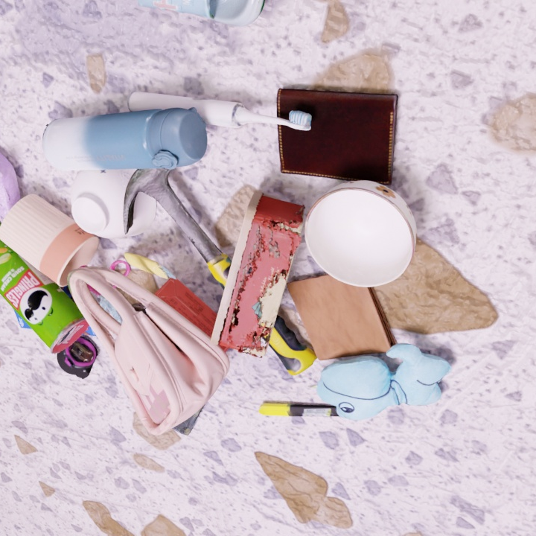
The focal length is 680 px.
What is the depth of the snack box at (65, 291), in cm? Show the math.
Opposite edges: (13, 311), (94, 335)
True size across the view ≈ 12.6 cm
Size in pixels = √((94 − 13)² + (335 − 311)²) = 84 px
Depth = focal length × true size / size in pixels = 680 × 12.6 / 84 = 102.0 cm
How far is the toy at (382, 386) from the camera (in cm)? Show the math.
Opposite edges: (318, 395), (450, 364)
True size across the view ≈ 16.2 cm
Size in pixels = √((450 − 318)² + (395 − 364)²) = 136 px
Depth = focal length × true size / size in pixels = 680 × 16.2 / 136 = 81.0 cm
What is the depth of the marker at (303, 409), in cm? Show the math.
Opposite edges: (259, 408), (336, 411)
True size across the view ≈ 10.4 cm
Size in pixels = √((336 − 259)² + (411 − 408)²) = 77 px
Depth = focal length × true size / size in pixels = 680 × 10.4 / 77 = 91.8 cm
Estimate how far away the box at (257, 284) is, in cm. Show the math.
Opposite edges: (281, 200), (235, 350)
True size across the view ≈ 17.4 cm
Size in pixels = √((281 − 235)² + (350 − 200)²) = 157 px
Depth = focal length × true size / size in pixels = 680 × 17.4 / 157 = 75.4 cm
